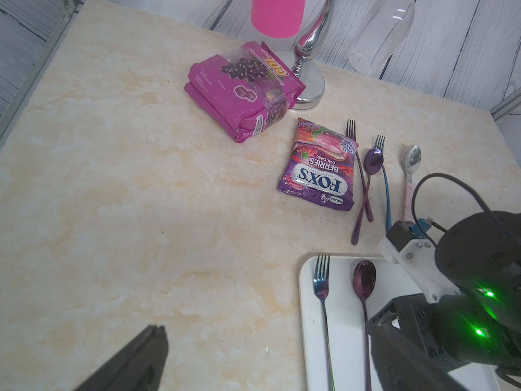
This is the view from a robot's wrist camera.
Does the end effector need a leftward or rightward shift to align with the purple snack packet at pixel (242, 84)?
left

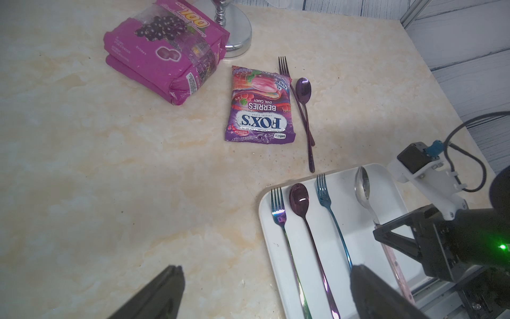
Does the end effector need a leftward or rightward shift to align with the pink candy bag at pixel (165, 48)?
left

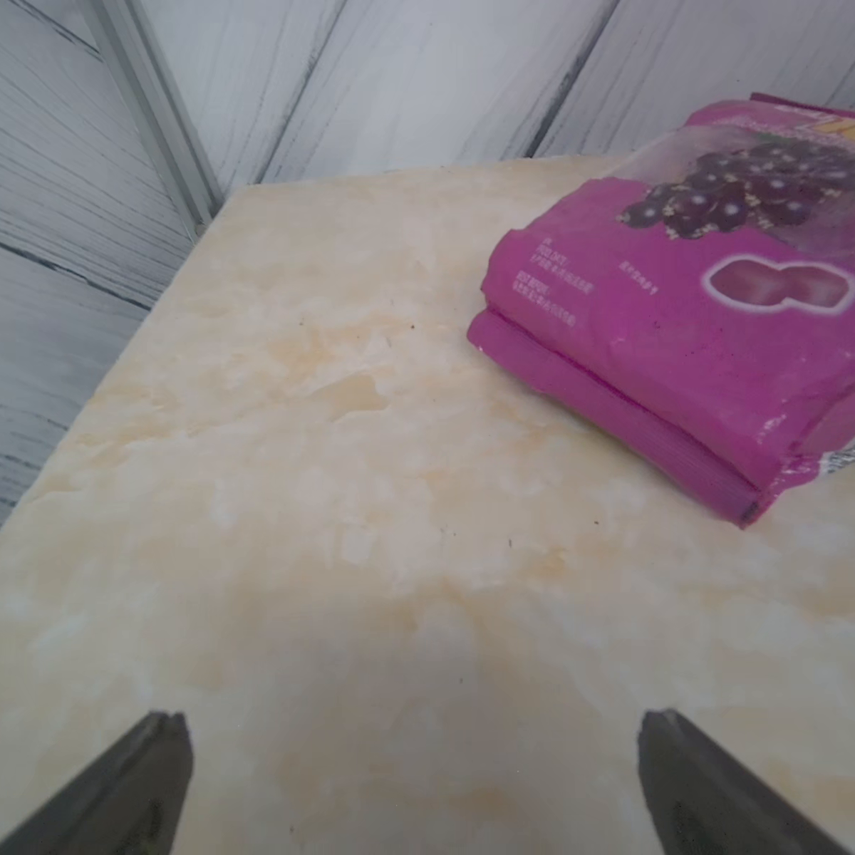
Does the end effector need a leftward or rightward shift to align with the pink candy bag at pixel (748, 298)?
right

